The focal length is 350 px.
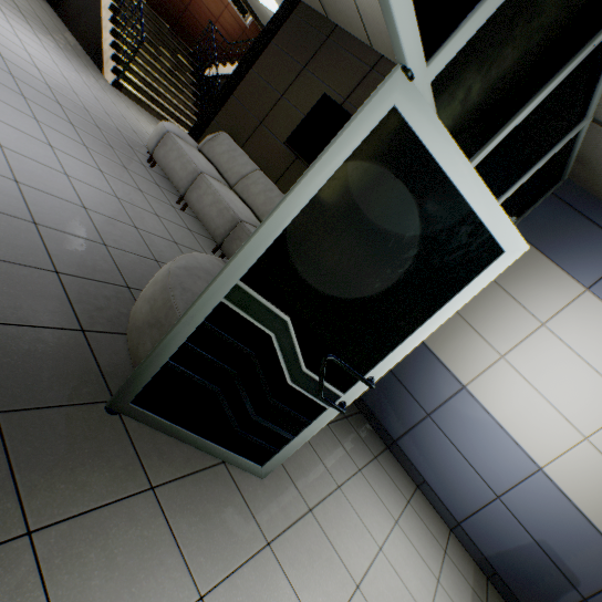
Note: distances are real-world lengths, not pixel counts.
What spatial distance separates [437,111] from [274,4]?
7.11m

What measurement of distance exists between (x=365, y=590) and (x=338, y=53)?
6158 millimetres

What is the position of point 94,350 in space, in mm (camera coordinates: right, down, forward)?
(-1164, 282, 2015)

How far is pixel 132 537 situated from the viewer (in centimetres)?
141

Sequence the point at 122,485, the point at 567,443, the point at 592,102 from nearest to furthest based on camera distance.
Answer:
the point at 122,485 < the point at 592,102 < the point at 567,443

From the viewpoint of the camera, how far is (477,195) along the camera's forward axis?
154 cm

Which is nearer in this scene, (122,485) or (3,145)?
(122,485)

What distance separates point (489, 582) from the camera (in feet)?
10.8

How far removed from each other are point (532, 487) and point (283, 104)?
19.2 ft

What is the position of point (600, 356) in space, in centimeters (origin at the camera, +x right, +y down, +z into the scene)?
(281, 53, 324)

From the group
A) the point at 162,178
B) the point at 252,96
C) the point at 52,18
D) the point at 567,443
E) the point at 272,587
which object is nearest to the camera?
the point at 272,587

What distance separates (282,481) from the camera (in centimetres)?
229

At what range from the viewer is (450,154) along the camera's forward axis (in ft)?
4.76

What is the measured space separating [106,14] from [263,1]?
3.87 metres

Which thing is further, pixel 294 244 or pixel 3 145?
pixel 3 145

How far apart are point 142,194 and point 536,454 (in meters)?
5.16

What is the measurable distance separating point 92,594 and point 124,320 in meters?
1.57

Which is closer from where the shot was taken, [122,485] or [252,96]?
[122,485]

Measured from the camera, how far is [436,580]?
269 centimetres

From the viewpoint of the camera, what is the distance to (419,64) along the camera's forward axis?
1.30 metres

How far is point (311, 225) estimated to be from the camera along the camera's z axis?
59.8 inches

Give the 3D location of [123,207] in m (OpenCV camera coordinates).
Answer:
(-1.82, -0.95, 3.73)

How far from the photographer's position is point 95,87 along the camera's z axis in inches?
265
